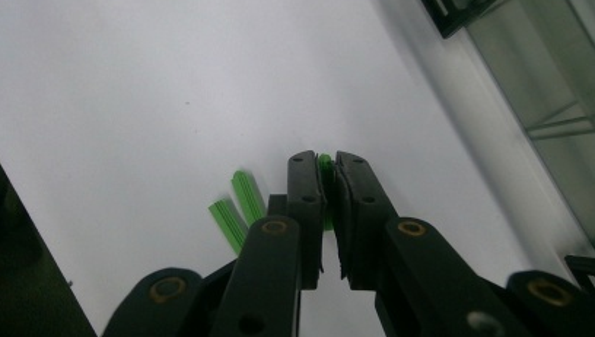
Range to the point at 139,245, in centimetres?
Roughly 12.4 cm

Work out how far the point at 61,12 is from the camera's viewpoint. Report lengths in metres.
Roughly 0.125 m

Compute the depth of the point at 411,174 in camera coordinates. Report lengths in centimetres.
Roughly 12.1 cm

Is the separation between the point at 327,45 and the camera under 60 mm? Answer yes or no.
No

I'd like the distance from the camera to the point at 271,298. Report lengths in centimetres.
Roughly 5.1 cm

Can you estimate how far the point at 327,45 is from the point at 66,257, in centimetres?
Roughly 13.2 cm

